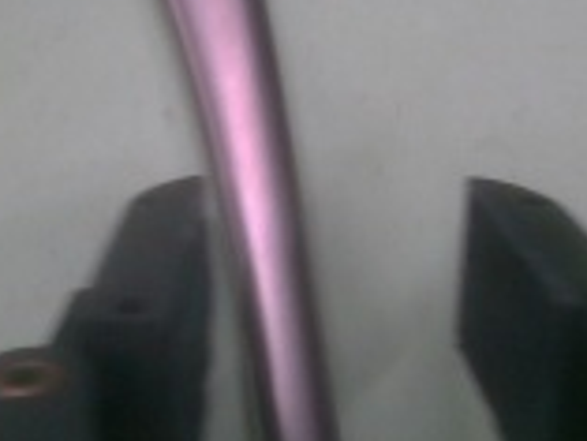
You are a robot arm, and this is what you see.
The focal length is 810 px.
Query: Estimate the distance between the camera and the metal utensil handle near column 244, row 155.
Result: 0.112 m
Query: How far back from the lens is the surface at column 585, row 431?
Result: 0.077 m
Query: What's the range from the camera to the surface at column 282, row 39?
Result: 0.129 m
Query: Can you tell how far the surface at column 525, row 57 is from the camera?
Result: 0.137 m
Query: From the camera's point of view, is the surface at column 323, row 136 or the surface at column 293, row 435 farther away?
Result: the surface at column 323, row 136
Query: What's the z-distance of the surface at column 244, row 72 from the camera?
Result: 0.124 m
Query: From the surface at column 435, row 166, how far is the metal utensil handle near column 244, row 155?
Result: 0.033 m
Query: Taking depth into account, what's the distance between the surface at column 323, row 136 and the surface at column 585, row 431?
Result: 0.063 m
